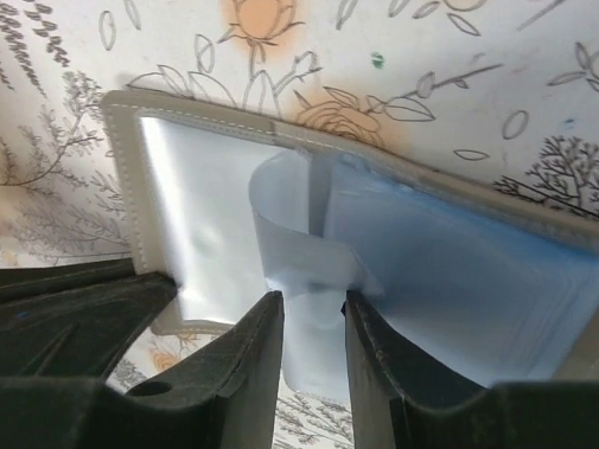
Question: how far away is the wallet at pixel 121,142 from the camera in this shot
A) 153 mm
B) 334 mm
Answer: A) 153 mm

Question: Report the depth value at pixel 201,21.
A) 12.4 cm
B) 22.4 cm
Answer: A) 12.4 cm

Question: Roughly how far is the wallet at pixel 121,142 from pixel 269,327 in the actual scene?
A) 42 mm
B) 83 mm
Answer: B) 83 mm

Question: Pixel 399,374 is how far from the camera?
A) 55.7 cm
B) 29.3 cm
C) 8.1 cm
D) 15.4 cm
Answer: C) 8.1 cm

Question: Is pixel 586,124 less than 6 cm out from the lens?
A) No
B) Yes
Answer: A) No

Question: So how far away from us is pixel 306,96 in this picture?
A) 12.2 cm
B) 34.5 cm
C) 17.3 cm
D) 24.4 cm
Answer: A) 12.2 cm

